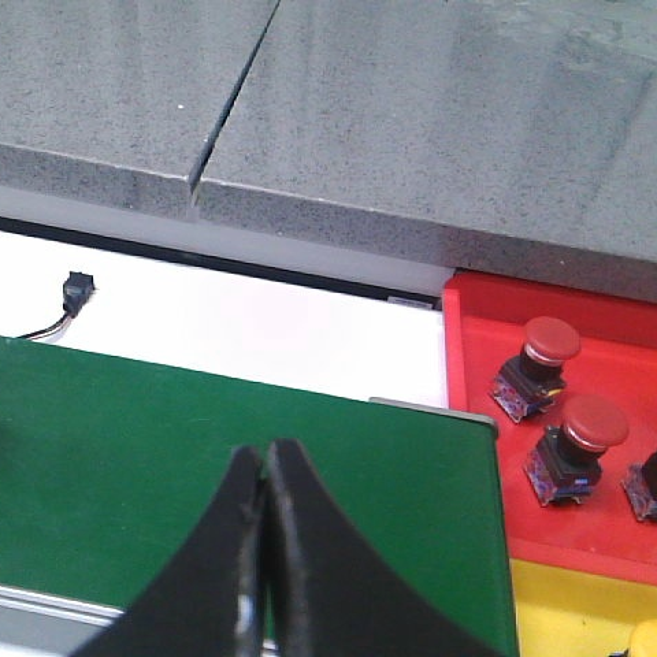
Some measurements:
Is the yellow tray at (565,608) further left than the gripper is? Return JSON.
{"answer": false}

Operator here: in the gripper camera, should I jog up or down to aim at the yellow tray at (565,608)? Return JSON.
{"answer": "down"}

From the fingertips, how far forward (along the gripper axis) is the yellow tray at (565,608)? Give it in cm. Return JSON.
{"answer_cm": 21.4}

